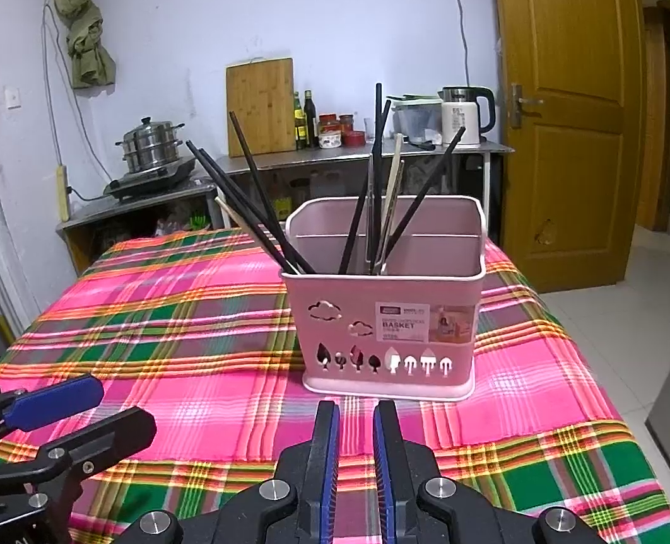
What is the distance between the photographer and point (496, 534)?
5.5 cm

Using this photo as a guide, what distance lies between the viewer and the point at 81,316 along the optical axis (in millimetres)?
500

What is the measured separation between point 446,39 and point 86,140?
1.733 meters

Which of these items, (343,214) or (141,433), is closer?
(141,433)

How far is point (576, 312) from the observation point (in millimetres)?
1549

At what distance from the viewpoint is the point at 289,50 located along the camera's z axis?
61.49 inches

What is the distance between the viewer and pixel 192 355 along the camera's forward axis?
38.6 cm

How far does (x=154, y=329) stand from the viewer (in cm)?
43.9

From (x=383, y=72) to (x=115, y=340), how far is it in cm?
162.7

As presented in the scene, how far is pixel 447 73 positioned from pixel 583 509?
6.048 feet

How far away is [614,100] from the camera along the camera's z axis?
131.3 cm

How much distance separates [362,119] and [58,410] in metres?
1.745

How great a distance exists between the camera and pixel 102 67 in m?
1.444

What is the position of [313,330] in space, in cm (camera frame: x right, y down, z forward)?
(-1.7, 4.5, 29.8)

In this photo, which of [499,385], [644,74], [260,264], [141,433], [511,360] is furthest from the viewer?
[644,74]

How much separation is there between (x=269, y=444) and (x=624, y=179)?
6.557ft

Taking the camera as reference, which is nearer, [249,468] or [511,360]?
[249,468]

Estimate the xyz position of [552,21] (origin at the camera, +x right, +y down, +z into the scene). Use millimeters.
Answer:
(869, -1078, 1172)

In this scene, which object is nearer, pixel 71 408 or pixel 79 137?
pixel 71 408

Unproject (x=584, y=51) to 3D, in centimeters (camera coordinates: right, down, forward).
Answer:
(104.3, -99.7, 122.0)

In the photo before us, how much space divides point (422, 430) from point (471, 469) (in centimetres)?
4.8

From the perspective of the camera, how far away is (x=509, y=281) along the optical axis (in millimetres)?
431

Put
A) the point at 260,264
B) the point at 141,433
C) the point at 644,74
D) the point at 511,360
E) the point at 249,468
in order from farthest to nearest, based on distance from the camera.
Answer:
the point at 644,74, the point at 260,264, the point at 511,360, the point at 249,468, the point at 141,433
